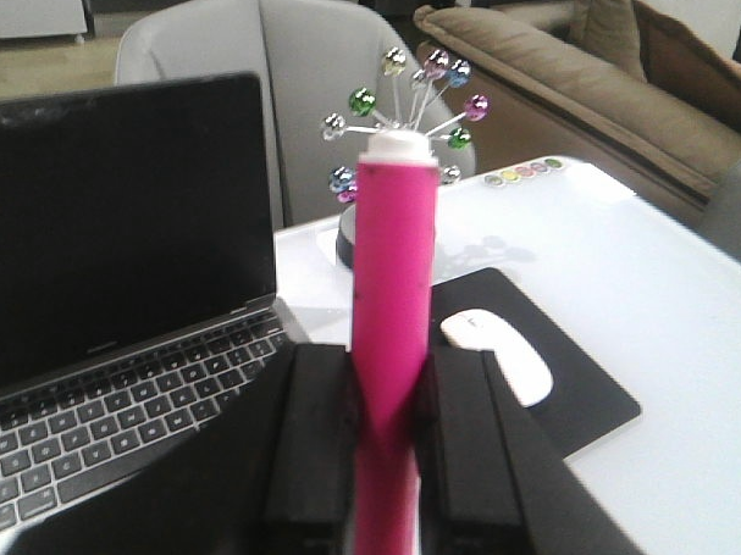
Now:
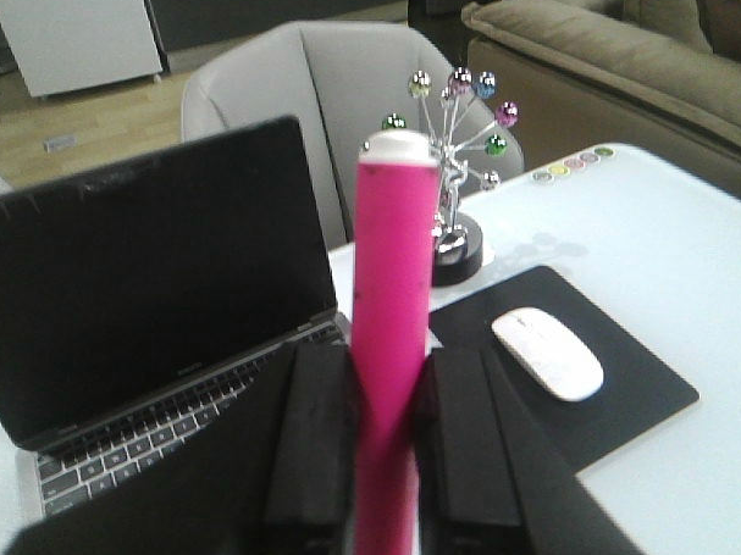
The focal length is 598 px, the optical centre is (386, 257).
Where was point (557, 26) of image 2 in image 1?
[507, 39]
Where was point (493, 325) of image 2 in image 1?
[443, 324]
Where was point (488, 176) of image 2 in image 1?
[448, 170]
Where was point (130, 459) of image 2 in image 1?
[23, 445]
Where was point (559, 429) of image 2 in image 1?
hidden
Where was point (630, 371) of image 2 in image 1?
[578, 381]
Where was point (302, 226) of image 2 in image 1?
[249, 198]
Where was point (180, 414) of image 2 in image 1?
[87, 397]
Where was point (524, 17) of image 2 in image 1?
[475, 27]
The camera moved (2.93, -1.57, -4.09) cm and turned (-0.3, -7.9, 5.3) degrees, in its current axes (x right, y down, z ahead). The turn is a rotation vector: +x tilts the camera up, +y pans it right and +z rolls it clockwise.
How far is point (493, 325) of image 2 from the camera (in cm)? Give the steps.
Match in image 1: (443, 324)
Lens distortion: small
Corrected for the turn = (443, 324) rotated by (0.3, 7.9, -5.3) degrees = (534, 313)
Parallax in x = 534 - 493 = 41 px
Pixels from centre = 534 - 386 = 148 px
Depth = (focal length · move right - pixels from centre · move ahead) / parallax = (598 · 2.93 - 148 · (-4.09)) / 41 = (1752.14 - (-605.32)) / 41 = 2357.46 / 41 = 57.5 cm
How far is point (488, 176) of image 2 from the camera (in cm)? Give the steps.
Match in image 1: (448, 170)
Lens distortion: small
Corrected for the turn = (448, 170) rotated by (0.3, 7.9, -5.3) degrees = (524, 155)
Parallax in x = 524 - 488 = 36 px
Pixels from centre = 524 - 386 = 138 px
Depth = (focal length · move right - pixels from centre · move ahead) / parallax = (598 · 2.93 - 138 · (-4.09)) / 36 = (1752.14 - (-564.42)) / 36 = 2316.56 / 36 = 64.3 cm
